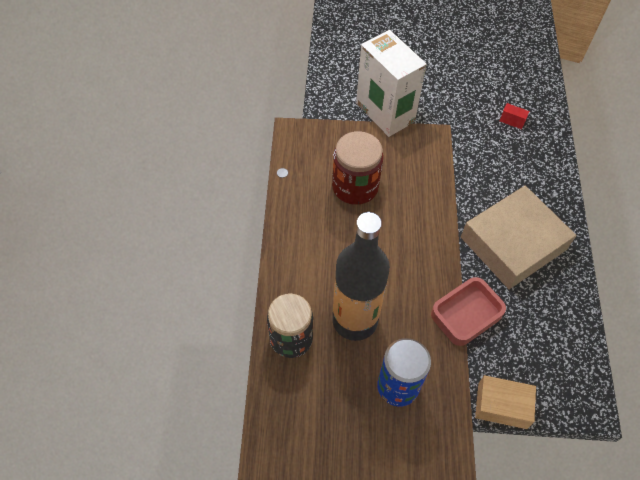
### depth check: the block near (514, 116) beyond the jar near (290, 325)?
Yes

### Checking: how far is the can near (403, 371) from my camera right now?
Roughly 93 cm

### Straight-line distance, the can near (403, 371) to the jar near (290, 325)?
Roughly 18 cm

